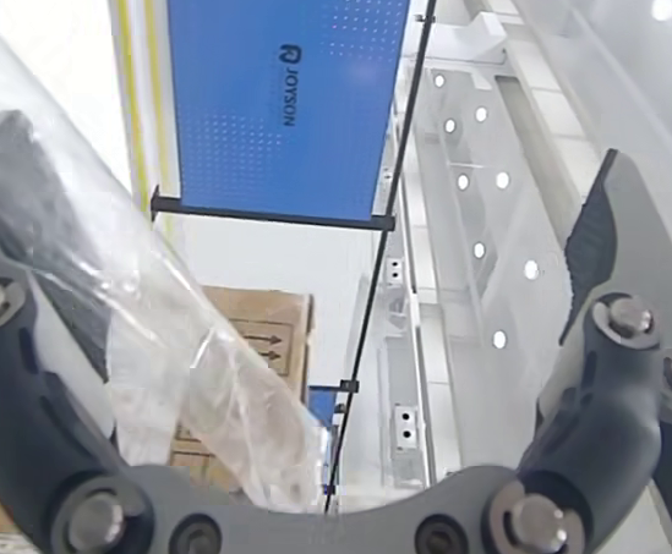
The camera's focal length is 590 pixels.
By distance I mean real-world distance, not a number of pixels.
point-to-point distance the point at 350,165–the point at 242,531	257 centimeters.
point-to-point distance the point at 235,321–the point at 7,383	26 centimeters.
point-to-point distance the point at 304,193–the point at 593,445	268 centimeters.
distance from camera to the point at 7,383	8 centimeters.
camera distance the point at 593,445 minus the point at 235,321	-26 centimeters.
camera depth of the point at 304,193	272 centimeters.
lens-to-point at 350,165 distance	259 centimeters.
